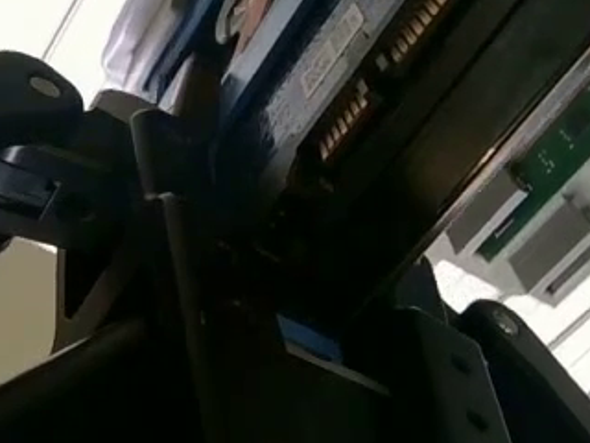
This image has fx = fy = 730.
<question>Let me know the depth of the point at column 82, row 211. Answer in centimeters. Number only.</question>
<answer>10.8</answer>
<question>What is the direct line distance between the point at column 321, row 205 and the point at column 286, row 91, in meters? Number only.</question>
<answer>0.023</answer>
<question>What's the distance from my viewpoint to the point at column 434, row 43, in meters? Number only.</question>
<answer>0.098</answer>
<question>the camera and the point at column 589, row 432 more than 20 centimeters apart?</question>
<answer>no</answer>
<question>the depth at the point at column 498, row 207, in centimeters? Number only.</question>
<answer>27.8</answer>
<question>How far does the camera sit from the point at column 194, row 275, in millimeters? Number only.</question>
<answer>87</answer>
